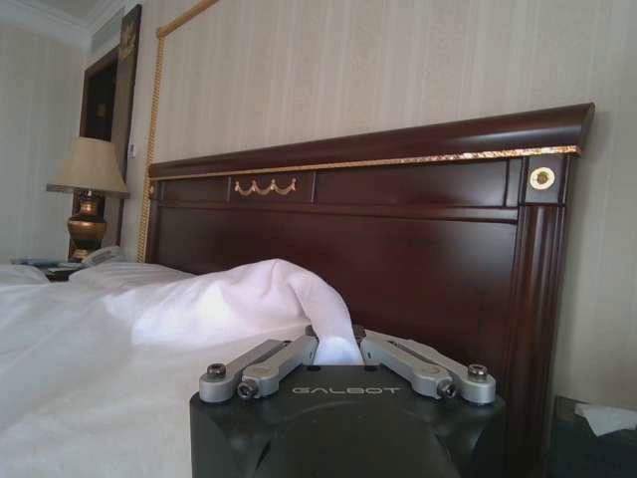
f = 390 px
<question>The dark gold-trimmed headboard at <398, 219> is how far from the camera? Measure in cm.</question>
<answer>100.2 cm</answer>
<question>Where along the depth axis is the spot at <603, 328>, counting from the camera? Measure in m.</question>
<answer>0.733 m</answer>
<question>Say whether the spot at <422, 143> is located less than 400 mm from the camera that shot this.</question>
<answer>nope</answer>
